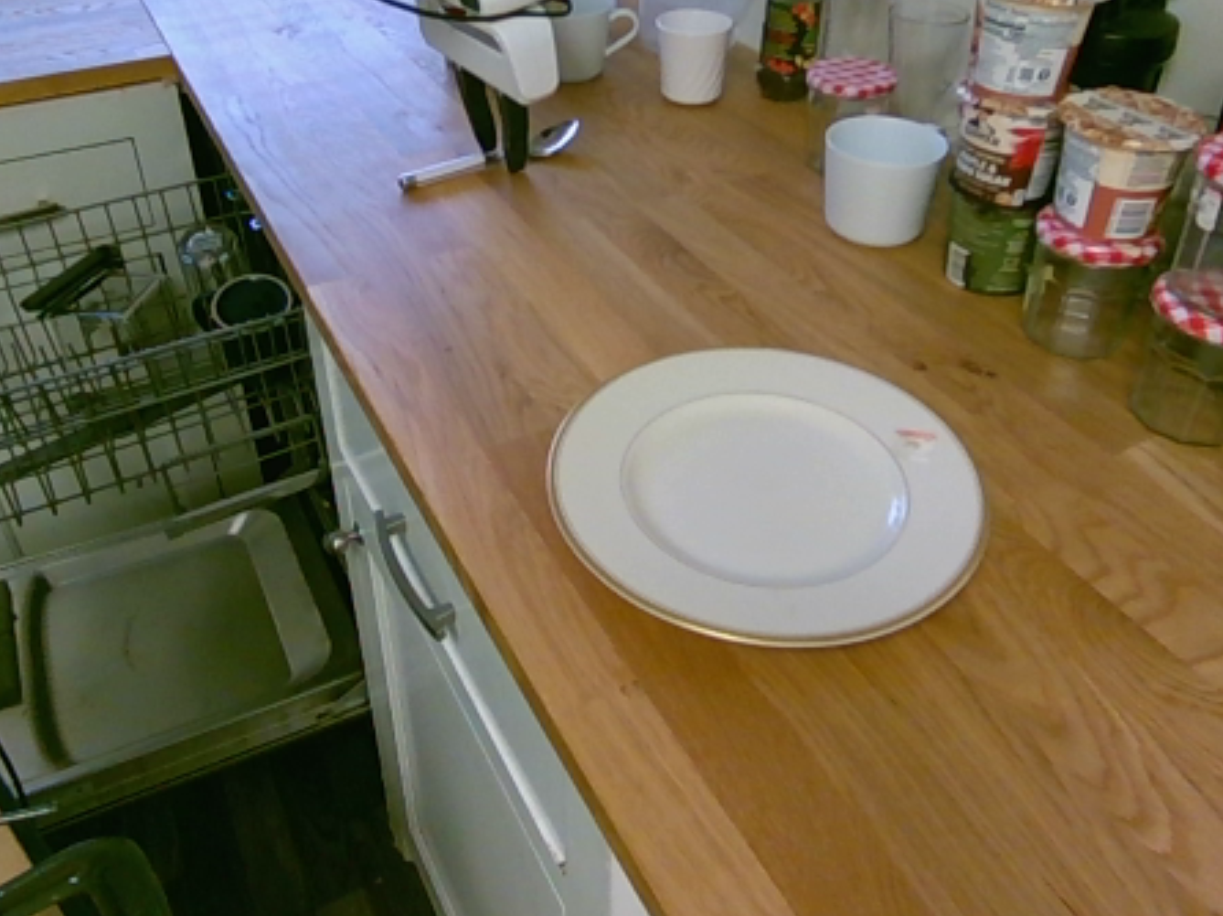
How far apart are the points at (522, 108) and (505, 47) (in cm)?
9.2
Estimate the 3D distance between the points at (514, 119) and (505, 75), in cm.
6.0
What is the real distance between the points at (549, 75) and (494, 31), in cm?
6.0
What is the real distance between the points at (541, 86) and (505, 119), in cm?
7.7
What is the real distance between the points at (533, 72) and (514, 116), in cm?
7.5
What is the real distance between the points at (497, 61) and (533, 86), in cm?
4.2
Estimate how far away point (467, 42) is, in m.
0.957
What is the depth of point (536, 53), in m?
0.892
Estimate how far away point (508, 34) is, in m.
0.877
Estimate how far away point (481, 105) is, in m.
1.039
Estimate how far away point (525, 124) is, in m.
0.977
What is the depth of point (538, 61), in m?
0.896
